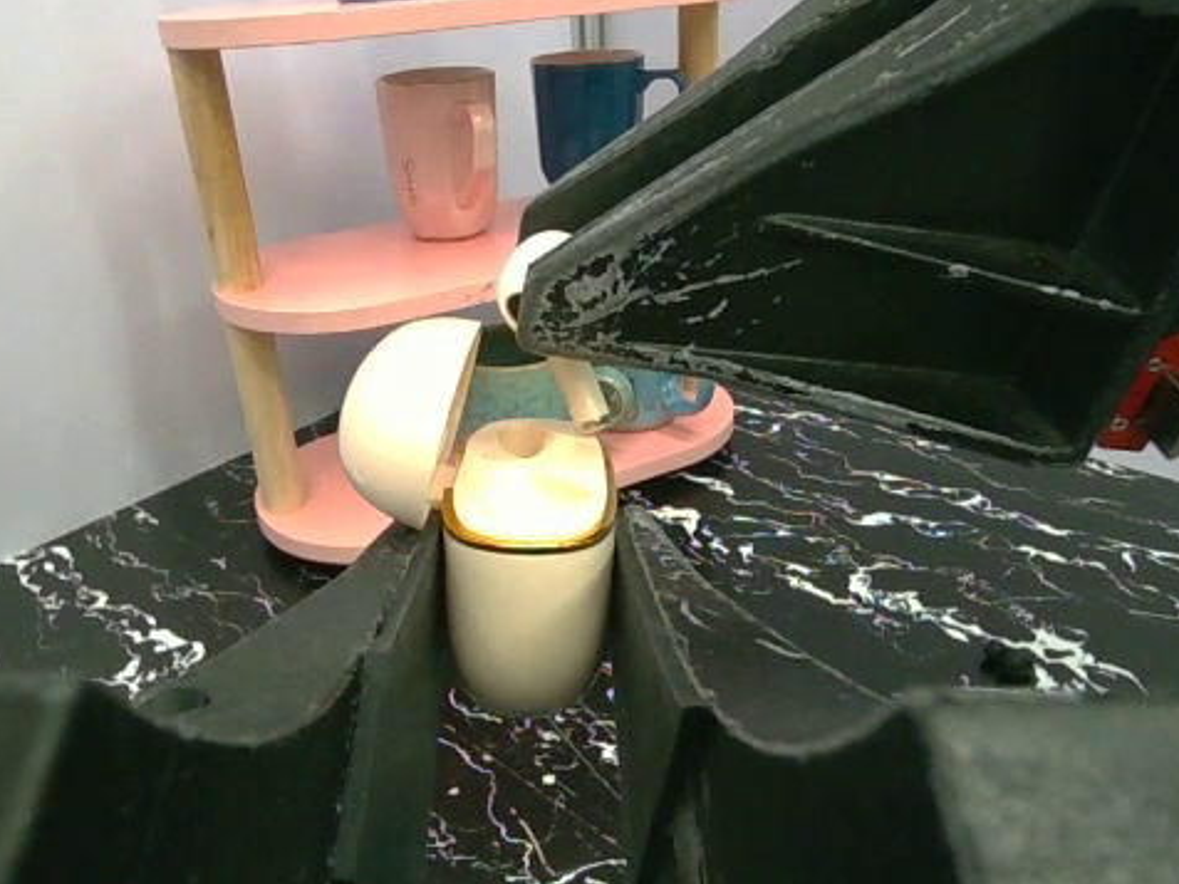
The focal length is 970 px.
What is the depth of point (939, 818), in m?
0.04
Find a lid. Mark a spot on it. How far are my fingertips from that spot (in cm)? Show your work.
Where the fingertips would meet: at (526, 526), depth: about 14.9 cm
Lid: at (412, 380), depth: about 12.3 cm
Ahead = object depth - fingertip depth = 12.3 - 14.9 = -2.6 cm
Right of the fingertips: about -1.4 cm
Down from the fingertips: about -2.2 cm
Distance = sqrt(ahead^2 + right^2 + down^2) = sqrt((-2.6)^2 + (-1.4)^2 + (-2.2)^2) = 3.7 cm
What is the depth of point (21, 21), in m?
0.62
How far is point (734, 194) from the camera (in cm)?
12.4
